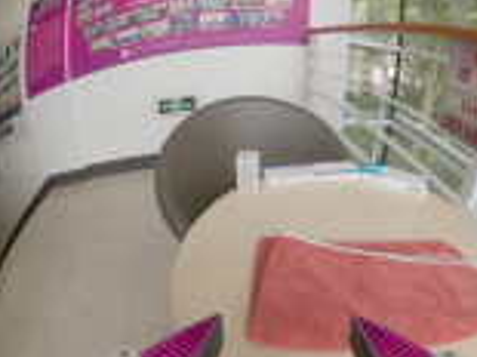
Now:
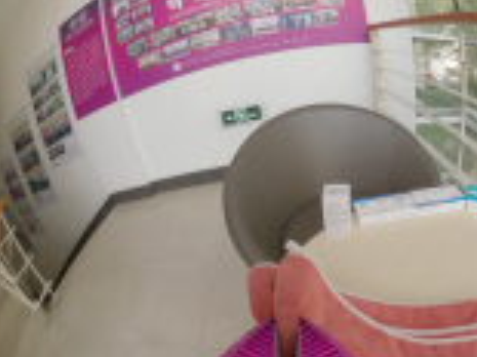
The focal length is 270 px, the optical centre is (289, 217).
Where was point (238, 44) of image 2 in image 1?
[184, 36]
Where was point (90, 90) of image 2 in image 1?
[45, 69]
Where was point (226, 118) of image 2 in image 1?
[162, 106]
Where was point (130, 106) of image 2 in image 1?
[77, 88]
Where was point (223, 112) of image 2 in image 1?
[160, 100]
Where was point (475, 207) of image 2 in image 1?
[369, 178]
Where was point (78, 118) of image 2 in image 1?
[29, 97]
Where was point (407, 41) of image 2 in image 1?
[344, 47]
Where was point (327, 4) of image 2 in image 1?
[274, 6]
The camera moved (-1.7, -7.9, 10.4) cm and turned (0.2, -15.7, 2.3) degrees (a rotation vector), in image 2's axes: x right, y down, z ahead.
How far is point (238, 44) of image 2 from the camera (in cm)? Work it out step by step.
Same point in image 1: (184, 36)
Lens distortion: too large to triangulate
Depth by eye ≈ 177.3 cm
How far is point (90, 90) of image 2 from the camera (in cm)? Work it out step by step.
Same point in image 1: (45, 69)
Lens distortion: too large to triangulate
Depth by eye ≈ 183.8 cm
